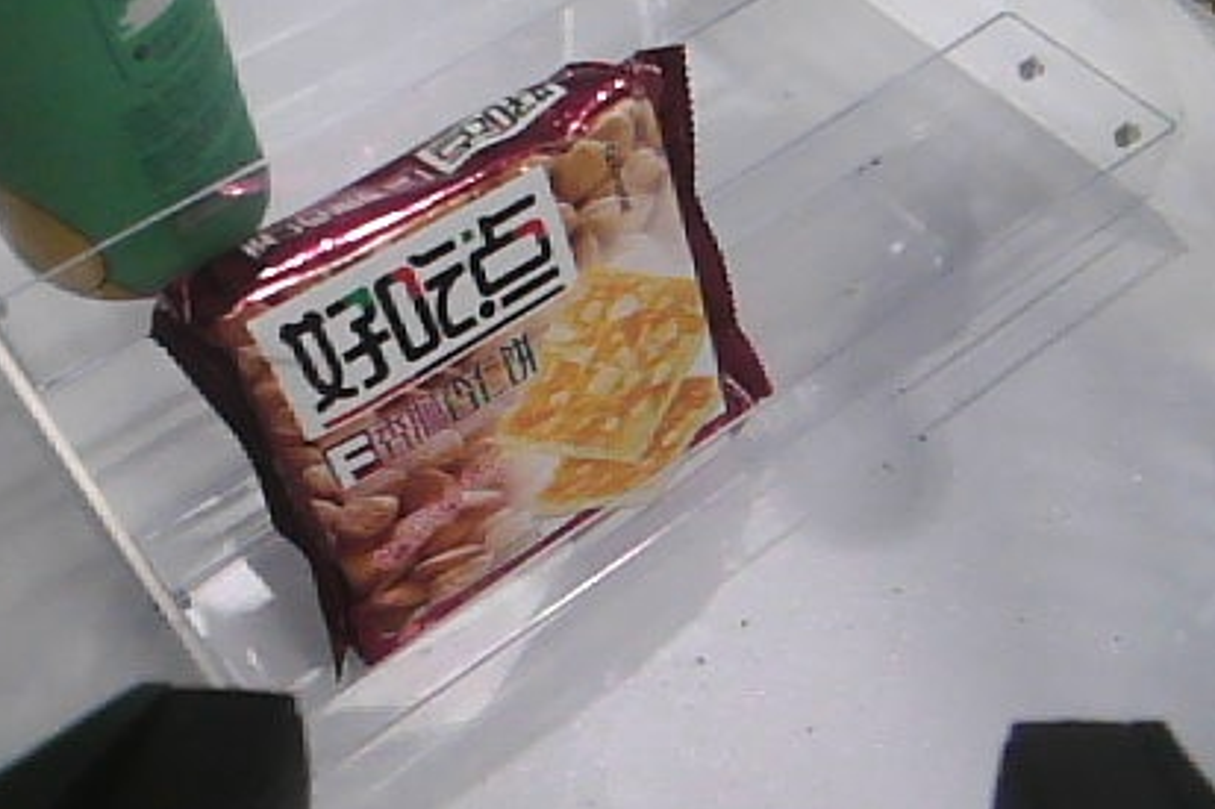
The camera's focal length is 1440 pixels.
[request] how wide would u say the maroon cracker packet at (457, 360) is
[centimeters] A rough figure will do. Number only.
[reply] 14
